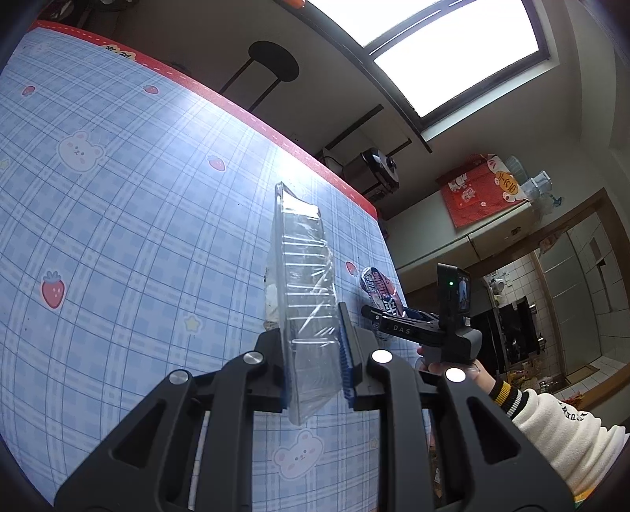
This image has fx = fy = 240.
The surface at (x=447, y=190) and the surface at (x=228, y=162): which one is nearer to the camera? The surface at (x=228, y=162).
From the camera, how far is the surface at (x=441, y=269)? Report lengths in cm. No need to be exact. 27 cm.
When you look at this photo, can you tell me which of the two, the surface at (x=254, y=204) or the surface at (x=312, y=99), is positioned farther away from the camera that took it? The surface at (x=312, y=99).
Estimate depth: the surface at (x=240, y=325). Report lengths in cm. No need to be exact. 23 cm.
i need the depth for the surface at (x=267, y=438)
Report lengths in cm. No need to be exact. 18 cm.
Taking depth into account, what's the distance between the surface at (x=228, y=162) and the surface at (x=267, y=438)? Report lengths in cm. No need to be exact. 34 cm.
